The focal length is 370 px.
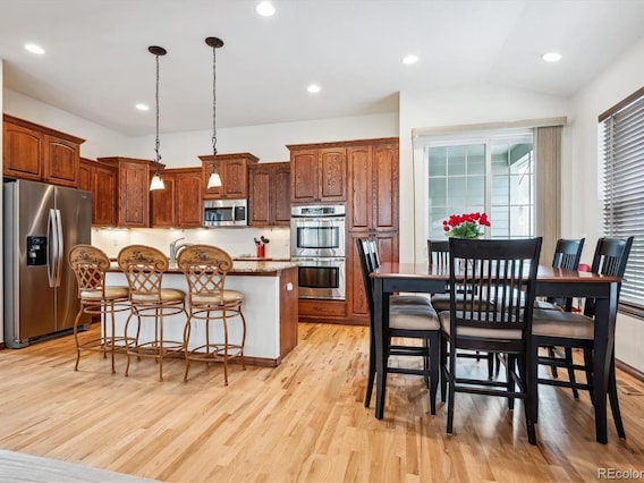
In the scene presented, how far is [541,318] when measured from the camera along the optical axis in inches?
83.3

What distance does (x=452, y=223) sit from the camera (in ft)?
8.92

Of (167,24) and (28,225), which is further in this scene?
(28,225)

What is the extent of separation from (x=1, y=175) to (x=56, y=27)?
5.22ft

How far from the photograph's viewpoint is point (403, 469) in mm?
1703

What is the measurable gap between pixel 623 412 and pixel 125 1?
439cm

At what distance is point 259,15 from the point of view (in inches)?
115

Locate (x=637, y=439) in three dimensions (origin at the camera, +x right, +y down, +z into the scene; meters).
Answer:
(1.67, 1.05, 2.02)

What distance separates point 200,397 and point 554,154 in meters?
4.24

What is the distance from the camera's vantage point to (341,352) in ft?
11.8

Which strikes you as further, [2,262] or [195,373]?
[2,262]

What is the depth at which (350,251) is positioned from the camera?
4.79m

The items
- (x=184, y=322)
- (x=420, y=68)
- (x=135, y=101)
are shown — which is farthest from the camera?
(x=135, y=101)

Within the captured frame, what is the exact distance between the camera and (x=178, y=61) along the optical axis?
366 centimetres

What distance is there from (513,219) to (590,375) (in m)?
2.51

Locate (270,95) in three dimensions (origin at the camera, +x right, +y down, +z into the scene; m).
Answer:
(-0.65, -1.82, 4.60)

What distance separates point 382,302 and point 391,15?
2306mm

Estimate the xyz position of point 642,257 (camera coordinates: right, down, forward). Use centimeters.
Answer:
(256, 13, 306)

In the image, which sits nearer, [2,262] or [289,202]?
[2,262]

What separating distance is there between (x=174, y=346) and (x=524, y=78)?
175 inches

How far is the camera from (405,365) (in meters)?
3.19

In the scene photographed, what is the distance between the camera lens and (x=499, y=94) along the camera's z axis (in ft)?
14.1

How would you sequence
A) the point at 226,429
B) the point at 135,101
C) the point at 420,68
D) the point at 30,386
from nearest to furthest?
the point at 226,429
the point at 30,386
the point at 420,68
the point at 135,101
